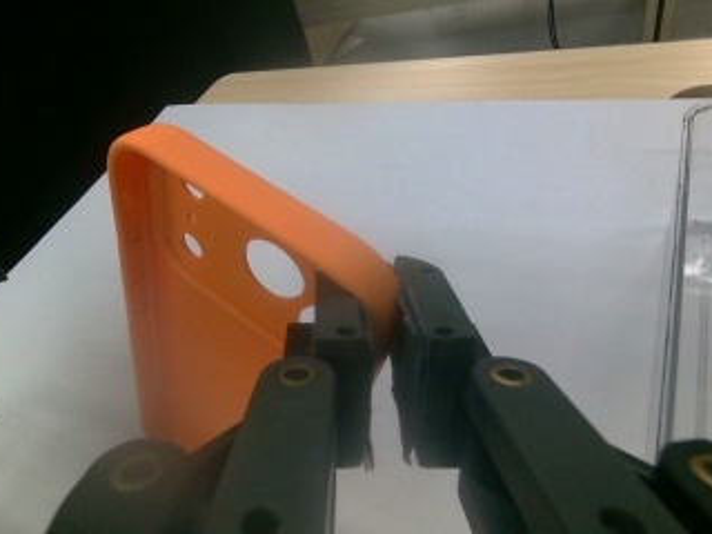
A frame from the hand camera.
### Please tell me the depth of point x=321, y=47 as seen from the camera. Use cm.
around 199.8 cm

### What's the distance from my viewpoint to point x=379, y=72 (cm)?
around 51.6 cm

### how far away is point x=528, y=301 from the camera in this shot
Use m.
around 0.269 m

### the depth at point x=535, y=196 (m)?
around 0.313 m

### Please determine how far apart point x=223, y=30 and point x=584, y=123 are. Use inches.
around 48.6 in

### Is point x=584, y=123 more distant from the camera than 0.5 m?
no

